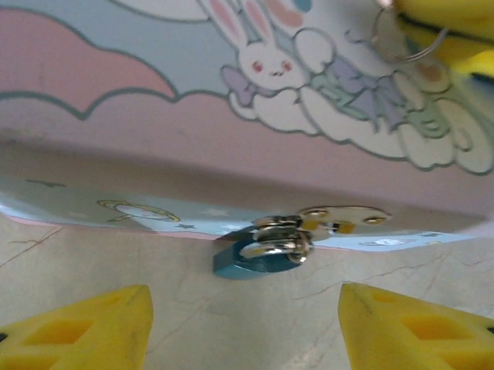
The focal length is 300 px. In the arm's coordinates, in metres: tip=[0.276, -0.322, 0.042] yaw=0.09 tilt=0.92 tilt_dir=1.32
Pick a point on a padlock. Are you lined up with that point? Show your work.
Padlock: at (255, 258)
Where the gripper would land if lowered straight down: (219, 302)
Gap right in the picture ≈ 0.002 m
Gap up in the picture ≈ 0.013 m
Picture right, in the arm's axes = (cos(yaw), sin(yaw)) = (cos(0.09), sin(0.09)) = (0.996, 0.090)
Picture up, in the arm's axes = (-sin(yaw), cos(yaw)) = (-0.090, 0.996)
Move = gap right × picture right + gap up × picture up = 0.002 × (0.996, 0.090) + 0.013 × (-0.090, 0.996) = (0.001, 0.013) m
Target = tip + move = (0.276, -0.322) + (0.001, 0.013) = (0.277, -0.309) m
Distance to move = √(0.001² + 0.013²) = 0.013 m
Lined up (within 0.02 m)? 0.013 < 0.02, so yes
